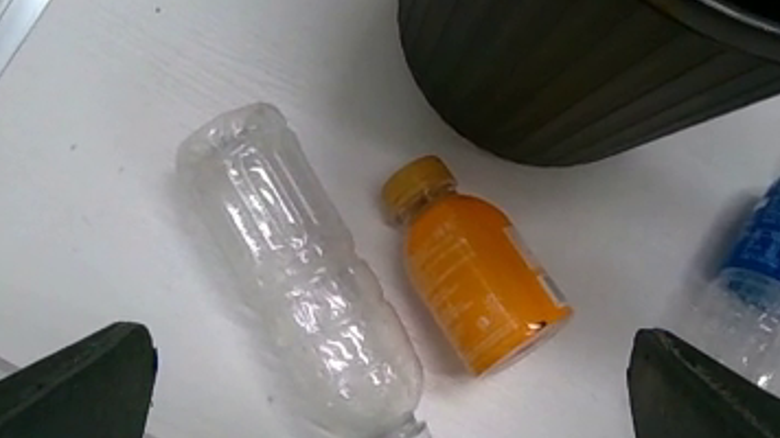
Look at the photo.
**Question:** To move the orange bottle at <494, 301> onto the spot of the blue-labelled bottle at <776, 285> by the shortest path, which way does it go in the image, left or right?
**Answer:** Right.

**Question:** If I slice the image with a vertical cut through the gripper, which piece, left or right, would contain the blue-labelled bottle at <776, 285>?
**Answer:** Right.

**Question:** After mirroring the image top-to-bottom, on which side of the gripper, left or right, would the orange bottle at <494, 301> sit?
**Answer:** Right.

